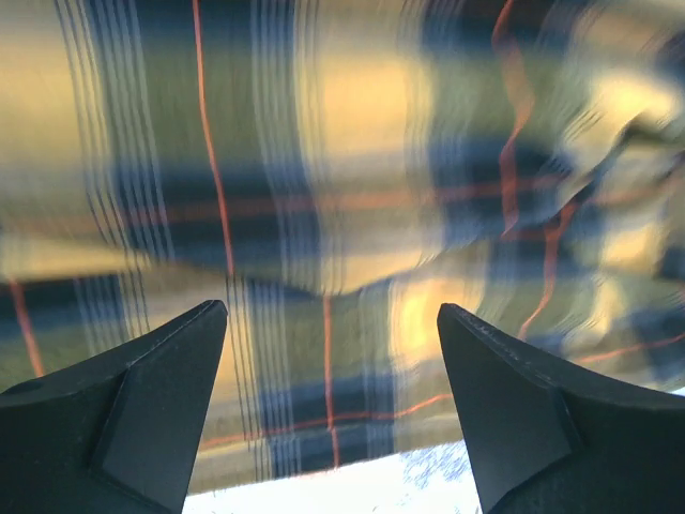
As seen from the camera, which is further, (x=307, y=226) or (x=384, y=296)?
(x=384, y=296)

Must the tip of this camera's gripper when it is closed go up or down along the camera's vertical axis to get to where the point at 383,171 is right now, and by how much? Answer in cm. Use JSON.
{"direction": "up", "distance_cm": 6.0}

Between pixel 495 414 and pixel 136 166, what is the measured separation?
0.158 meters

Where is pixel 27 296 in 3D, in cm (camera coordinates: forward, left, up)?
(17.3, 12.8, -1.5)

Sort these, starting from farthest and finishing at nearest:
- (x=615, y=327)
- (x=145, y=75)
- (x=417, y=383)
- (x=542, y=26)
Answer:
(x=615, y=327) → (x=417, y=383) → (x=542, y=26) → (x=145, y=75)

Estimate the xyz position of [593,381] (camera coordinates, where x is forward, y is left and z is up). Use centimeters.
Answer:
(7.9, -4.9, -2.3)

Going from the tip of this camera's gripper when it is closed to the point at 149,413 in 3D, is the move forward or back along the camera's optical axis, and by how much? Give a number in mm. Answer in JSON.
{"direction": "back", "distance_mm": 59}

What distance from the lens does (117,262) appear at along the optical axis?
7.12 inches

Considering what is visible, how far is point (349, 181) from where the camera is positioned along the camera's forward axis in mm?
195

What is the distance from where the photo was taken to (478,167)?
21.3cm

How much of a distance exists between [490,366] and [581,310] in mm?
212

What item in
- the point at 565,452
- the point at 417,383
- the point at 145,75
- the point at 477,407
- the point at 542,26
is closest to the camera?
the point at 565,452

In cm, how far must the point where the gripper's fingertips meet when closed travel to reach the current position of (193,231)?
7.8

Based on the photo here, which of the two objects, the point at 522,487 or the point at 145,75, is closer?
the point at 522,487

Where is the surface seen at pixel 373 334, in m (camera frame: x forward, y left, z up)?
(0.231, -0.021, -0.040)

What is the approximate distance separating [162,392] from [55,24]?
140mm

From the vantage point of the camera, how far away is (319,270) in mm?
210

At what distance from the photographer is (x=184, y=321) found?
0.388 feet

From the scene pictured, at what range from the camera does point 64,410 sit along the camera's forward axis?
0.062 meters

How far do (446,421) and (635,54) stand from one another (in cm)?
23.5

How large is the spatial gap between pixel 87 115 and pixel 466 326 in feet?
0.517

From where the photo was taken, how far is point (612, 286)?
0.276 meters

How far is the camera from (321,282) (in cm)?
21.3

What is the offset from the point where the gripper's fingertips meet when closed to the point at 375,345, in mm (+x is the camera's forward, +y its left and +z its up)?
(85, -24, -29)

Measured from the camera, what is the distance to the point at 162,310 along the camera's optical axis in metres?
0.196

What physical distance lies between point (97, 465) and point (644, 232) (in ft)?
1.080

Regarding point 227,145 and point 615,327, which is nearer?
point 227,145
